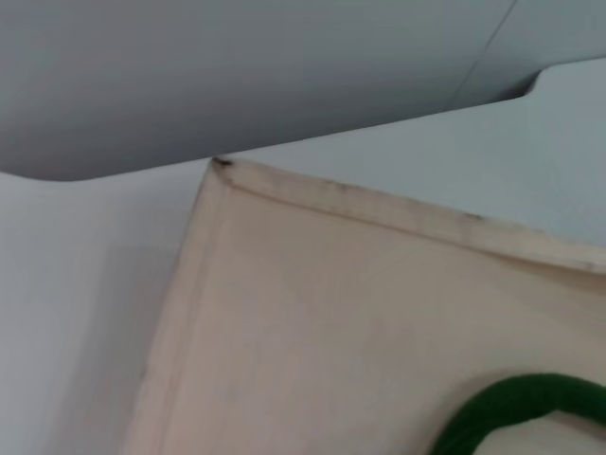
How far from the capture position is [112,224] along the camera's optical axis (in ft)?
1.044

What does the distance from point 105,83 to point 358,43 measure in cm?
14.1

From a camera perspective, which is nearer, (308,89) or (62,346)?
(62,346)

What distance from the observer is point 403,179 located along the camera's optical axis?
0.343 m

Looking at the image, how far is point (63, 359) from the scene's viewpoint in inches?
11.23

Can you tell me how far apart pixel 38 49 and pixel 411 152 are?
0.691 ft

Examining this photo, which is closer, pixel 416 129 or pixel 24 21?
pixel 24 21

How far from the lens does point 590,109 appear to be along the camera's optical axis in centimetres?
39.2

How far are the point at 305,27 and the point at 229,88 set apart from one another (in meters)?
0.057

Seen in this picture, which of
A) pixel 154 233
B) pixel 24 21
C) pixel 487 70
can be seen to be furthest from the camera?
pixel 487 70

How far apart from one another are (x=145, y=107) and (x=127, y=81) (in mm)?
24

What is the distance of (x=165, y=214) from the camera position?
12.81 inches

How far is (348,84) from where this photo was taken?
14.25 inches

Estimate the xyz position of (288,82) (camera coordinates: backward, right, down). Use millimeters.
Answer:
(-345, -5, -88)

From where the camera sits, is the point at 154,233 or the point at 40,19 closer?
the point at 40,19

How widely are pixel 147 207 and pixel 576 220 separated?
25.6 cm

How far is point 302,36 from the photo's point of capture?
0.313 m

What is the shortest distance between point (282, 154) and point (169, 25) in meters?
0.094

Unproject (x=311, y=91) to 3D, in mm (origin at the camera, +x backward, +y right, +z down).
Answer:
(-358, 9, -86)

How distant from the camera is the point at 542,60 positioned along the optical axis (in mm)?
395

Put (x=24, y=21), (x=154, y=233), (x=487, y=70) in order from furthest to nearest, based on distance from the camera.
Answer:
(x=487, y=70), (x=154, y=233), (x=24, y=21)

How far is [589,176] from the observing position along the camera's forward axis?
0.370 metres

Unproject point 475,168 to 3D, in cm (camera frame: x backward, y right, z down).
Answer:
(-35.7, 11.0, -3.8)
